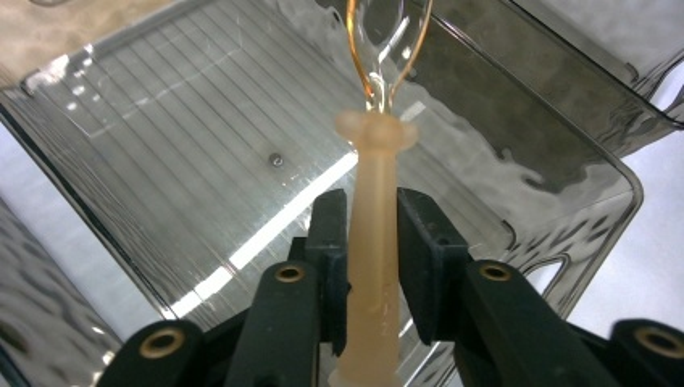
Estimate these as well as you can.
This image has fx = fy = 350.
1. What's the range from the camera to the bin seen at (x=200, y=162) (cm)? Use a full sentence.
The bin seen at (x=200, y=162) lies at roughly 19.0 centimetres from the camera.
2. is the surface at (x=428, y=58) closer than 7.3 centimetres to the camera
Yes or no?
No.
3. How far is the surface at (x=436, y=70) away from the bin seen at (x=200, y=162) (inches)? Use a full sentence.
The surface at (x=436, y=70) and the bin seen at (x=200, y=162) are 5.2 inches apart.
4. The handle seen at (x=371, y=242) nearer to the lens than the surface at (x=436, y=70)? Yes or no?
Yes.
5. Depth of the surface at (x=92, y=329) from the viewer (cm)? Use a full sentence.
The surface at (x=92, y=329) appears at a camera distance of 15.2 centimetres.
